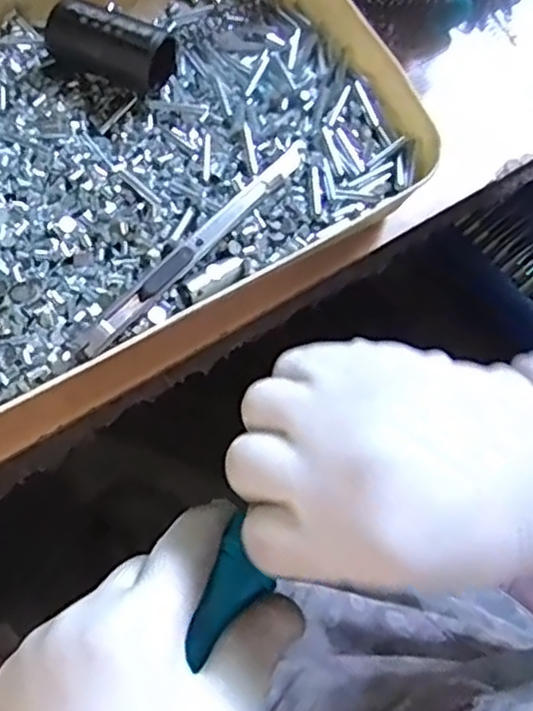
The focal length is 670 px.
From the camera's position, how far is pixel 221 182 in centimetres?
31.8

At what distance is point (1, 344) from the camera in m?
0.269

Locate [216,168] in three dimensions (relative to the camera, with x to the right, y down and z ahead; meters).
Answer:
(-0.025, -0.093, 0.322)

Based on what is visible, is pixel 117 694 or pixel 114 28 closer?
pixel 117 694

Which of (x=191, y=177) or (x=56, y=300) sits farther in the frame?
(x=191, y=177)

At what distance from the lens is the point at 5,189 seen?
297 millimetres

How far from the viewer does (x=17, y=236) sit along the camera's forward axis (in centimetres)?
28.6

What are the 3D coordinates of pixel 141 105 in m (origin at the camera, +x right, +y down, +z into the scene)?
(-0.066, -0.133, 0.335)

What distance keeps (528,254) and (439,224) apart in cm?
33.6

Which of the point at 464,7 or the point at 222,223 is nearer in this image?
the point at 222,223

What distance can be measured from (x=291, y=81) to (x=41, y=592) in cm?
68.0

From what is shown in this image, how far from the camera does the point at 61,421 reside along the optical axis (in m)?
0.309

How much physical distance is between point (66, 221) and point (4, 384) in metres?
0.079

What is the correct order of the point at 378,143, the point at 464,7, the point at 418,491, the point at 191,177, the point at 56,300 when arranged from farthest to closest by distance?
the point at 464,7, the point at 378,143, the point at 191,177, the point at 56,300, the point at 418,491

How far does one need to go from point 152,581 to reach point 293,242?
0.156 metres

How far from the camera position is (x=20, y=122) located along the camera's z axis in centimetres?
31.4

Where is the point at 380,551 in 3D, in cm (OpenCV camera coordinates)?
(3.3, 5.7, 22.1)

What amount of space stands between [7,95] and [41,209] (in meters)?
0.077

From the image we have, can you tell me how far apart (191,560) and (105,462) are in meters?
0.582

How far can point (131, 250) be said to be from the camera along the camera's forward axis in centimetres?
29.2

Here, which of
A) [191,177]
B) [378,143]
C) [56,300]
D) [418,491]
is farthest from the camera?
[378,143]

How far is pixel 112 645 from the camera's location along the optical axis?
23.2 cm

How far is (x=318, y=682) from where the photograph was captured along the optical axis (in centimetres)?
40.6
